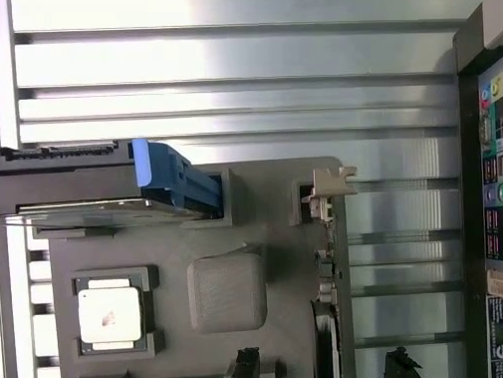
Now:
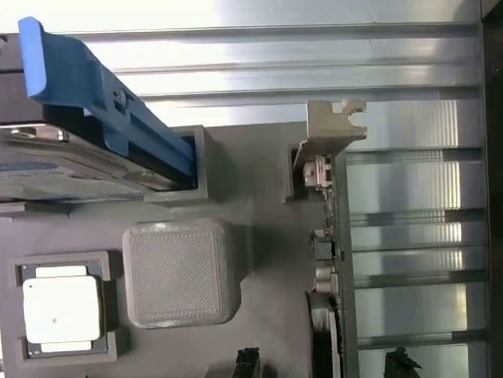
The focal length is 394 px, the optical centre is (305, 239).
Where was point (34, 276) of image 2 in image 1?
[87, 287]
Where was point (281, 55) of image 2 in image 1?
[290, 101]
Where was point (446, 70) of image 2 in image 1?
[429, 112]
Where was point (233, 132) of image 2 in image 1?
[250, 166]
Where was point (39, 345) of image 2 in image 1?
[91, 344]
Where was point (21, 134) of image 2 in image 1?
[124, 204]
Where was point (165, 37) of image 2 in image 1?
[193, 86]
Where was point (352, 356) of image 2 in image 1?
[348, 354]
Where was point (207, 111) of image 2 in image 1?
[229, 146]
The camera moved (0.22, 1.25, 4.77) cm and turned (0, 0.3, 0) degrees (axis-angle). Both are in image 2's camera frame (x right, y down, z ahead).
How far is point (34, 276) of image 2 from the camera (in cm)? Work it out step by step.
In image 1: (87, 287)
Lens distortion: small
Corrected for the turn = (87, 287) rotated by (0, -0.3, 0) degrees = (84, 287)
Shift in x = 84 − 34 = 50 px
Pixels from centre = 84 − 305 = -221 px
Depth = (focal length × move right − pixels from centre × move ahead) ÷ shift = (394 × 0.22 − (-221) × 4.77) ÷ 50 = (86.68 − (-1054.17)) ÷ 50 = 1140.85 ÷ 50 = 22.8 cm
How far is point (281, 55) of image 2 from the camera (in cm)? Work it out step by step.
In image 1: (290, 101)
Lens distortion: small
Corrected for the turn = (290, 101) rotated by (0, -0.3, 0) degrees = (288, 101)
Shift in y = 101 − 55 = 46 px
Pixels from centre = 101 − 239 = -138 px
Depth = (focal length × move down − pixels from centre × move ahead) ÷ shift = (394 × 1.25 − (-138) × 4.77) ÷ 46 = (492.5 − (-658.26)) ÷ 46 = 1150.76 ÷ 46 = 25.0 cm
